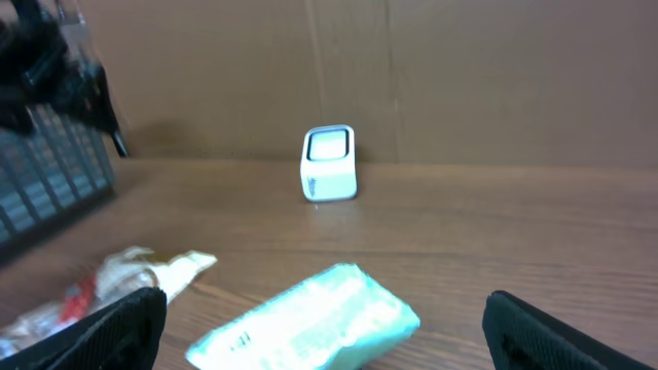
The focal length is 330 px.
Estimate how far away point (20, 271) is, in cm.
50.9
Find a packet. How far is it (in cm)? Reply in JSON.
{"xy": [336, 320], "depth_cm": 20.5}
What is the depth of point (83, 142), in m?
0.62
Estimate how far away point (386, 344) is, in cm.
19.9
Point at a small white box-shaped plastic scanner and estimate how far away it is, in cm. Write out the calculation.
Location: (327, 170)
Edges: (300, 164), (353, 162)
Span in the image = √((353 − 300)² + (164 − 162)²) = 53 px
Physical span ≈ 8.9 cm
Depth = focal length × physical span ÷ span in the image = 330 × 8.9 ÷ 53 = 55.4 cm
